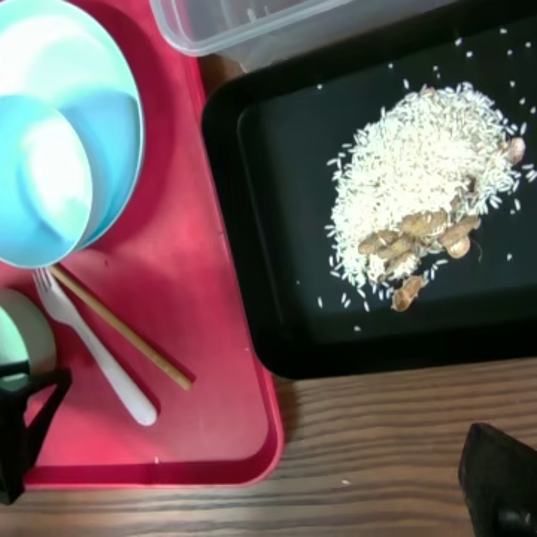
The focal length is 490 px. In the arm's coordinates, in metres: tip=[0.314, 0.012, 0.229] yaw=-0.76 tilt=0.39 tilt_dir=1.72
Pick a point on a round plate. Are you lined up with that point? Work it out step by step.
Round plate: pixel (35, 49)
Spot straight below the gripper: (342, 257)
Offset right in the picture ≈ -0.228 m
Offset up in the picture ≈ 0.143 m
Picture right, in the arm's axes = (cos(yaw), sin(yaw)) = (cos(-0.76), sin(-0.76)) = (0.725, -0.689)
Picture up, in the arm's axes = (-sin(yaw), cos(yaw)) = (0.689, 0.725)
Move = offset right × picture right + offset up × picture up = -0.228 × (0.725, -0.689) + 0.143 × (0.689, 0.725) = (-0.067, 0.261) m
New position = tip + move = (0.314, 0.012) + (-0.067, 0.261) = (0.247, 0.273) m
Distance to move = √((-0.067)² + 0.261²) = 0.269 m
Lined up (within 0.02 m)? 0.269 ≥ 0.02, so no
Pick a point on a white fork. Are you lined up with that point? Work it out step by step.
White fork: pixel (61, 311)
Spot straight below the gripper: (342, 257)
Offset right in the picture ≈ -0.222 m
Offset up in the picture ≈ -0.057 m
Picture right, in the arm's axes = (cos(yaw), sin(yaw)) = (cos(-0.76), sin(-0.76)) = (0.725, -0.689)
Picture up, in the arm's axes = (-sin(yaw), cos(yaw)) = (0.689, 0.725)
Move = offset right × picture right + offset up × picture up = -0.222 × (0.725, -0.689) + (-0.057) × (0.689, 0.725) = (-0.200, 0.112) m
New position = tip + move = (0.314, 0.012) + (-0.200, 0.112) = (0.114, 0.124) m
Distance to move = √((-0.200)² + 0.112²) = 0.229 m
Lined up (within 0.02 m)? 0.229 ≥ 0.02, so no
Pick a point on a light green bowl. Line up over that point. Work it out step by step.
Light green bowl: pixel (26, 336)
Spot straight below the gripper: (342, 257)
Offset right in the picture ≈ -0.238 m
Offset up in the picture ≈ -0.073 m
Picture right, in the arm's axes = (cos(yaw), sin(yaw)) = (cos(-0.76), sin(-0.76)) = (0.725, -0.689)
Picture up, in the arm's axes = (-sin(yaw), cos(yaw)) = (0.689, 0.725)
Move = offset right × picture right + offset up × picture up = -0.238 × (0.725, -0.689) + (-0.073) × (0.689, 0.725) = (-0.223, 0.111) m
New position = tip + move = (0.314, 0.012) + (-0.223, 0.111) = (0.091, 0.123) m
Distance to move = √((-0.223)² + 0.111²) = 0.249 m
Lined up before the move (within 0.02 m)? 0.249 ≥ 0.02, so no
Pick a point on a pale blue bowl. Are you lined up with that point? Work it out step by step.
Pale blue bowl: pixel (18, 164)
Spot straight below the gripper: (342, 257)
Offset right in the picture ≈ -0.254 m
Offset up in the picture ≈ 0.059 m
Picture right, in the arm's axes = (cos(yaw), sin(yaw)) = (cos(-0.76), sin(-0.76)) = (0.725, -0.689)
Picture up, in the arm's axes = (-sin(yaw), cos(yaw)) = (0.689, 0.725)
Move = offset right × picture right + offset up × picture up = -0.254 × (0.725, -0.689) + 0.059 × (0.689, 0.725) = (-0.143, 0.218) m
New position = tip + move = (0.314, 0.012) + (-0.143, 0.218) = (0.171, 0.230) m
Distance to move = √((-0.143)² + 0.218²) = 0.261 m
Lined up (within 0.02 m)? 0.261 ≥ 0.02, so no
